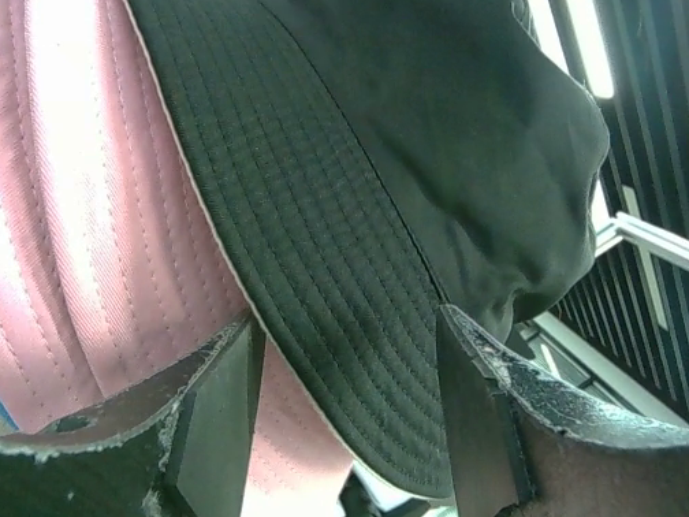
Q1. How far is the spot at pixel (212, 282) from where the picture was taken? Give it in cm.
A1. 15.1

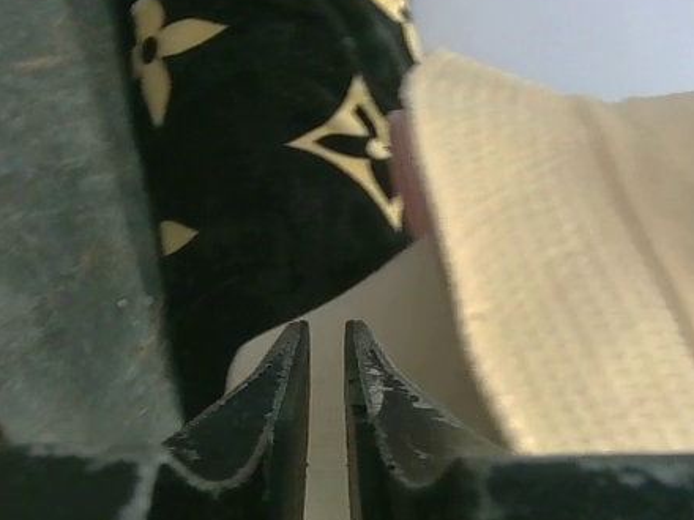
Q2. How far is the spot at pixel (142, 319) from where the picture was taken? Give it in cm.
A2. 58.0

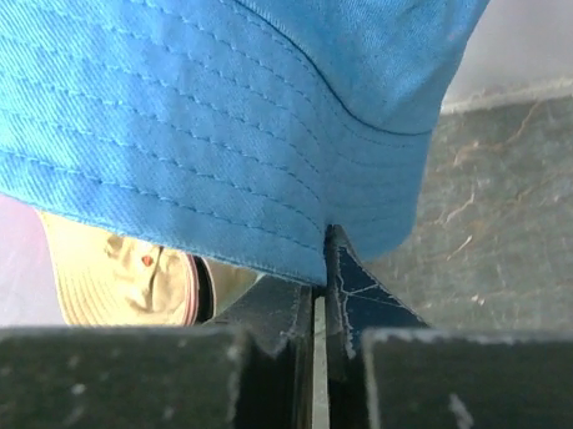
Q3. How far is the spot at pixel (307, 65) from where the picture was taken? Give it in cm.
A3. 11.6

